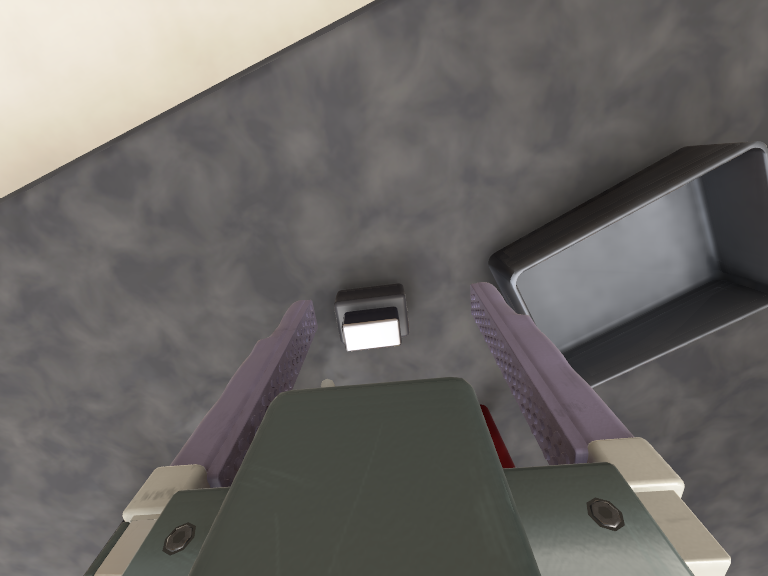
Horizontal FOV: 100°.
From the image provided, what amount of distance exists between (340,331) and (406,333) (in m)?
0.056

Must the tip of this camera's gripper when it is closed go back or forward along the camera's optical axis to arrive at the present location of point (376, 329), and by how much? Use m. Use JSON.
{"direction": "forward", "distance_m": 0.073}

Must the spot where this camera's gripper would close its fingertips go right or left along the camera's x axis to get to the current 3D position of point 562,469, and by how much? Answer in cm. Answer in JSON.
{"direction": "right", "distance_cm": 2.7}

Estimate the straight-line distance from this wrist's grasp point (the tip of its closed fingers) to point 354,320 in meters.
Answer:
0.082

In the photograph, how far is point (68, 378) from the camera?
31.6 centimetres

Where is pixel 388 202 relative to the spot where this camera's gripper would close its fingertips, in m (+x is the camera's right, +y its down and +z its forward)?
(0.000, -0.080, 0.097)

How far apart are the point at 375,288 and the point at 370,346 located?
5.7 centimetres

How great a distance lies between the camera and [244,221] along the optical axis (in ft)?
0.878

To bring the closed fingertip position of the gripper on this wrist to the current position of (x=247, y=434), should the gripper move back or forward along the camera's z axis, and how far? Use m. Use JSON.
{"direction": "back", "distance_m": 0.078}

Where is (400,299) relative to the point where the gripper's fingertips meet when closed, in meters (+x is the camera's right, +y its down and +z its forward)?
(0.009, 0.000, 0.093)

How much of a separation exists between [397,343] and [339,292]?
7.3 cm

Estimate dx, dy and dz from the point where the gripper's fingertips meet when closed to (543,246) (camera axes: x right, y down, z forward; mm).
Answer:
(115, -40, 71)

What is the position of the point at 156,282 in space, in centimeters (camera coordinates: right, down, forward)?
(-20.1, -0.5, 28.4)

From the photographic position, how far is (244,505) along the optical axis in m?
0.034

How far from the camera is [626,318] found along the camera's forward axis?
303 mm

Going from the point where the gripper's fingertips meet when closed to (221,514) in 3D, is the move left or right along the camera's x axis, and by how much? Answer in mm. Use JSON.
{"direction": "left", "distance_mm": 21}

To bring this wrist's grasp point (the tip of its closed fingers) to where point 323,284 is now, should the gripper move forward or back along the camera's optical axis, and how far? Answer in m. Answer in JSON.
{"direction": "forward", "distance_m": 0.120}

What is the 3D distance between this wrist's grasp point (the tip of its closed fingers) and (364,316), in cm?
8.4

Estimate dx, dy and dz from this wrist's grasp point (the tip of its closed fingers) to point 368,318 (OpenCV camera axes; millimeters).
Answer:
(-16, 14, 77)

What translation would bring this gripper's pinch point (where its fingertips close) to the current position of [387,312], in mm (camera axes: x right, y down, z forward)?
(-1, 10, 83)
